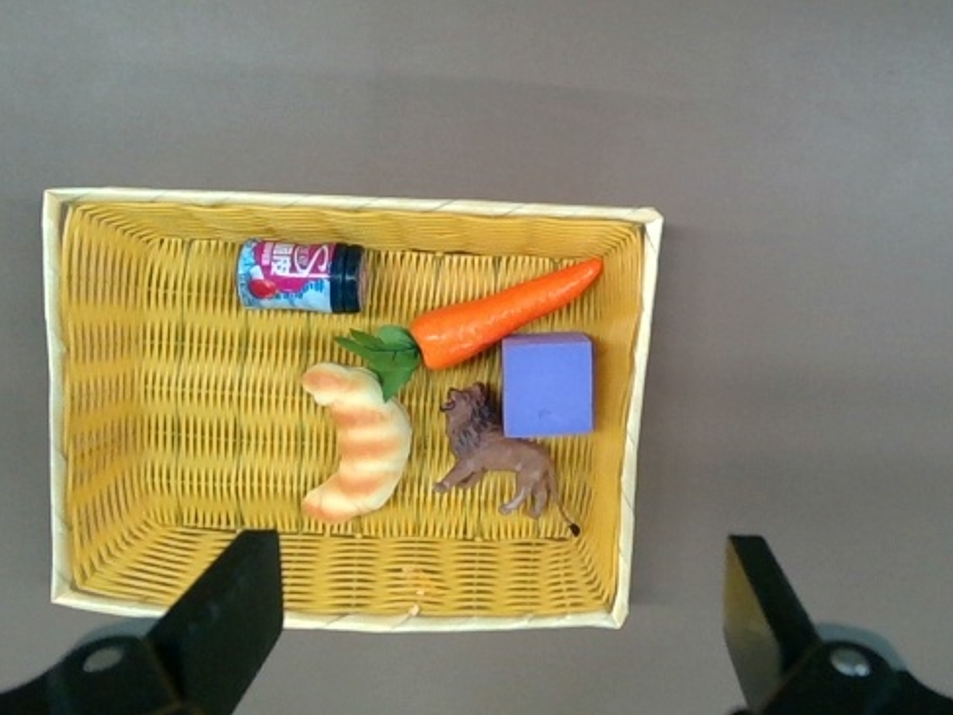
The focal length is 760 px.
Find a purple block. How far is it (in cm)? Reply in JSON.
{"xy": [545, 395], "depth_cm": 50.3}
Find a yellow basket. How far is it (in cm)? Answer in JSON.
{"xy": [190, 440], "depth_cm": 55.0}
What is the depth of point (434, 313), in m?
0.524
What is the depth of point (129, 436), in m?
0.542
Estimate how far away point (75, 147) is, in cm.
52.4
